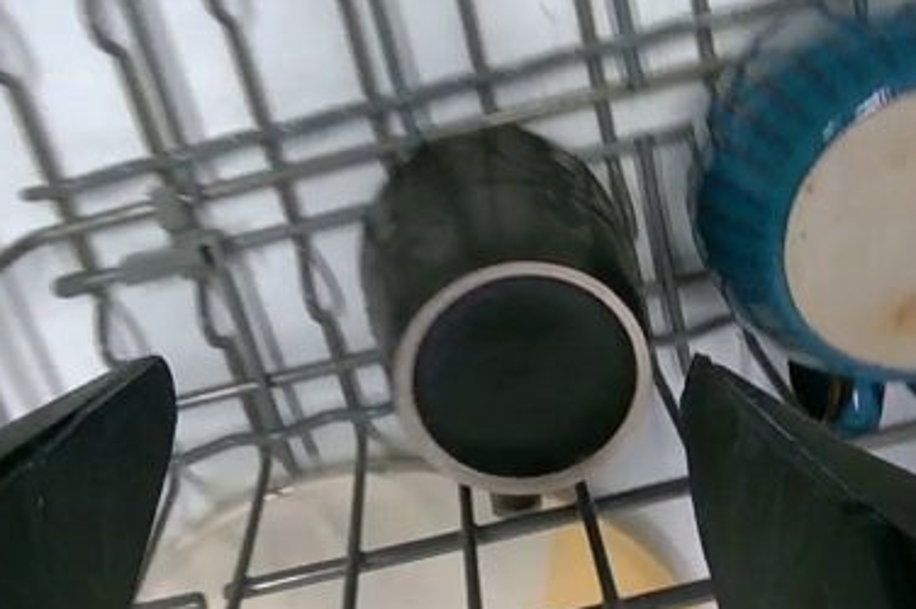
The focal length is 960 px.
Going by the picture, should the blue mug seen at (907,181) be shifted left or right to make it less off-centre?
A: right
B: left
B: left
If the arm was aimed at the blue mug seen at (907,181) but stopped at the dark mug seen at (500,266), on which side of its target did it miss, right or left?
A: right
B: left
B: left
